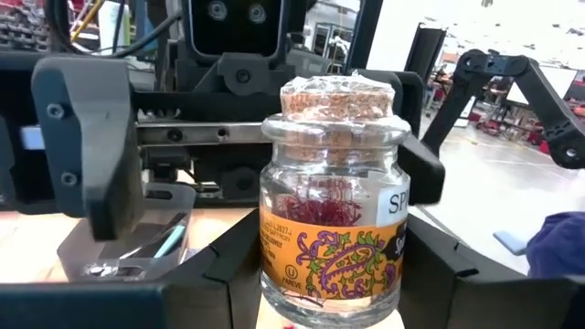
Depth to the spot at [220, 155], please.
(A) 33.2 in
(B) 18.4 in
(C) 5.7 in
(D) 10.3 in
(C) 5.7 in
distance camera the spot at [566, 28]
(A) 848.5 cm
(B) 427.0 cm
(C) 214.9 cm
(B) 427.0 cm
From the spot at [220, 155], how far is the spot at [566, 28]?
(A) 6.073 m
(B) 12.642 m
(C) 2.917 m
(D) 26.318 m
(A) 6.073 m
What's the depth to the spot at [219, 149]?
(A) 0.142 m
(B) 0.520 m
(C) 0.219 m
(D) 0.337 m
(A) 0.142 m
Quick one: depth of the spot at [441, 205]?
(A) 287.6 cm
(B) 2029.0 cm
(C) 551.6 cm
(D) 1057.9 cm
(A) 287.6 cm
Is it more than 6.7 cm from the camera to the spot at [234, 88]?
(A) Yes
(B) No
(A) Yes
